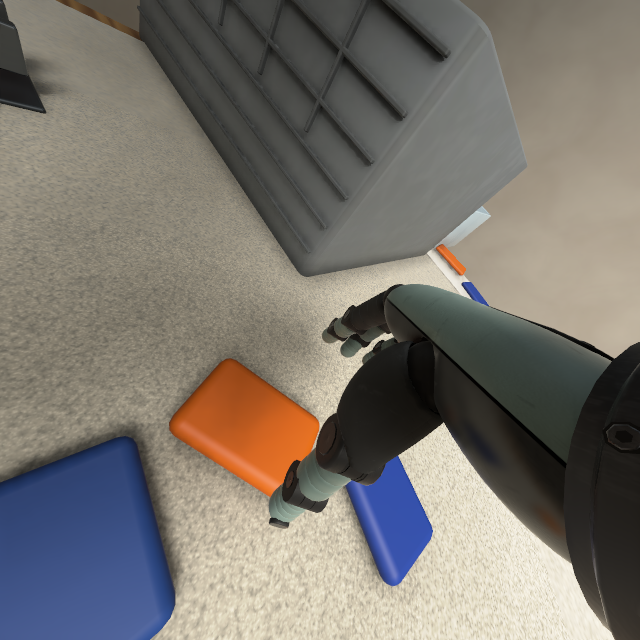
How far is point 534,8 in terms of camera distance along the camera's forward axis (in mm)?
1310

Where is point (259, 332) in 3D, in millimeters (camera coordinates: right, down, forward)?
(-78, 16, 311)

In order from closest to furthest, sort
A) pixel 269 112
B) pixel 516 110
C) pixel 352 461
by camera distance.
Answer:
pixel 352 461
pixel 269 112
pixel 516 110

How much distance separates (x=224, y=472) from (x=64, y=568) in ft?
0.323

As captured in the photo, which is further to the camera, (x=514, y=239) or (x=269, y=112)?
(x=514, y=239)

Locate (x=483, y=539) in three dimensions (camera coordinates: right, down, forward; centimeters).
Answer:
(22.1, 29.7, 32.7)

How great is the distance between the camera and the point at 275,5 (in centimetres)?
31.7

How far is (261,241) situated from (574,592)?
28.68 inches

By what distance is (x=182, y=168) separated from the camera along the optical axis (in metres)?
0.399

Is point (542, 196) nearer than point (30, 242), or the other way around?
point (30, 242)

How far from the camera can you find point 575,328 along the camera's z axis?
1521mm

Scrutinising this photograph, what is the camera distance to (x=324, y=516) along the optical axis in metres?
0.239

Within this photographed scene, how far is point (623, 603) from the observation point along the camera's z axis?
0.029 metres

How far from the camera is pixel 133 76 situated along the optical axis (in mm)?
464

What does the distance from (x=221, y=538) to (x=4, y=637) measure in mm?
107

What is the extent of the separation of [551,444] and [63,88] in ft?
2.060

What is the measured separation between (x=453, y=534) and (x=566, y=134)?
80.94 inches

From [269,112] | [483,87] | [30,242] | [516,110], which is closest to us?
[30,242]

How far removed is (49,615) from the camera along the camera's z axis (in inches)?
4.94

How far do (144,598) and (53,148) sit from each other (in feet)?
1.498

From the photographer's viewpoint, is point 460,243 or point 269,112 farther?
point 460,243

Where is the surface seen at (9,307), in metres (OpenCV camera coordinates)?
(-0.252, -0.010, 0.196)

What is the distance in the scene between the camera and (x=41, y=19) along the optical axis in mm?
408
